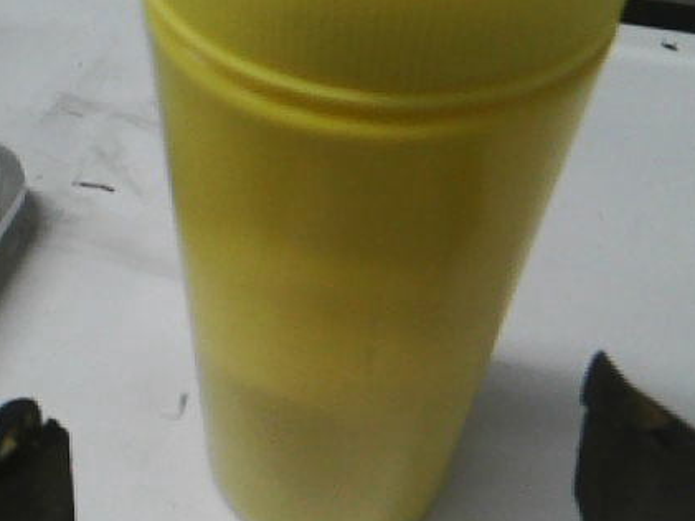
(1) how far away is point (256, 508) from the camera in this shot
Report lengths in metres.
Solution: 0.195 m.
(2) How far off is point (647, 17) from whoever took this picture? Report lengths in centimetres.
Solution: 34.7 cm.
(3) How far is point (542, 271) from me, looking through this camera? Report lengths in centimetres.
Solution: 26.1 cm.
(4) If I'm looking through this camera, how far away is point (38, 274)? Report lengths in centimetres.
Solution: 24.5 cm.
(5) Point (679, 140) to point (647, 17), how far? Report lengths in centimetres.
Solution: 7.5 cm.
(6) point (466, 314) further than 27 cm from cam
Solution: No.
